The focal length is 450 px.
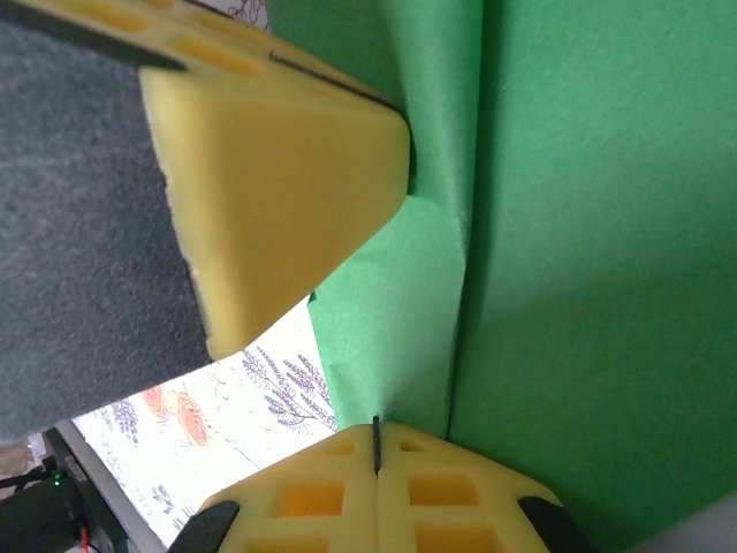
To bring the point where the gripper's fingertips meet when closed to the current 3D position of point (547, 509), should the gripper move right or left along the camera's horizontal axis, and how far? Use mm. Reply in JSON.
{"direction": "right", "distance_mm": 22}

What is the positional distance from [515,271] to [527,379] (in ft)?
0.053

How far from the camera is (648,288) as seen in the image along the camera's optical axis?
5.4cm

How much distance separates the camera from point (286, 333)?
0.366 ft

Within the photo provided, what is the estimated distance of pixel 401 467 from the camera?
7.2 centimetres

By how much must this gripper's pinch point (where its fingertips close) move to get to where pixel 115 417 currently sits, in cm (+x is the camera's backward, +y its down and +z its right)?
(-16.3, 4.6, -14.9)

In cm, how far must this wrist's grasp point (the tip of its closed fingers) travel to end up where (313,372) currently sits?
2.4

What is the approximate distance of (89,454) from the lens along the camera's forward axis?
0.353 metres

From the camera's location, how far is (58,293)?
4.8 centimetres

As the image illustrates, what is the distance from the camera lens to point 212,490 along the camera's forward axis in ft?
0.574

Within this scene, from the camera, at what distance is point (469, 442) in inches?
3.08

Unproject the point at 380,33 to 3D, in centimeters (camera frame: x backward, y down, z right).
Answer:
(-6.9, -3.7, 0.1)

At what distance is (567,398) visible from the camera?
2.49 inches

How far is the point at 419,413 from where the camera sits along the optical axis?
8.4 cm

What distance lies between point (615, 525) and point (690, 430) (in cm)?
2.0

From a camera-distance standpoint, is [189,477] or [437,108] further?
[189,477]

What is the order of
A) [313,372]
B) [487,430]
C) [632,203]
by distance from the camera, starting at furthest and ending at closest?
[313,372] → [487,430] → [632,203]

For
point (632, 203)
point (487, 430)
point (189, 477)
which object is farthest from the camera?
point (189, 477)

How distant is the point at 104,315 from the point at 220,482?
140mm

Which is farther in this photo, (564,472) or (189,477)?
(189,477)

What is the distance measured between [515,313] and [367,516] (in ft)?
0.114

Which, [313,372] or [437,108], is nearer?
[437,108]

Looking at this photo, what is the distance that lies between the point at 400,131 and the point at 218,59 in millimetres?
26

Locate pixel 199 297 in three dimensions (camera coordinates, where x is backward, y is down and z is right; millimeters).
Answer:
(-52, 3, -20)

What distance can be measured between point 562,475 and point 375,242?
0.048 metres

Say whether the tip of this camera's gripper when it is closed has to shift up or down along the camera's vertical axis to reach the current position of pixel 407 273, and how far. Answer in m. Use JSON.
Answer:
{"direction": "up", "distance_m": 0.036}

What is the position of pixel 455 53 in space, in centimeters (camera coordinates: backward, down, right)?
(-5.8, -2.9, 1.1)
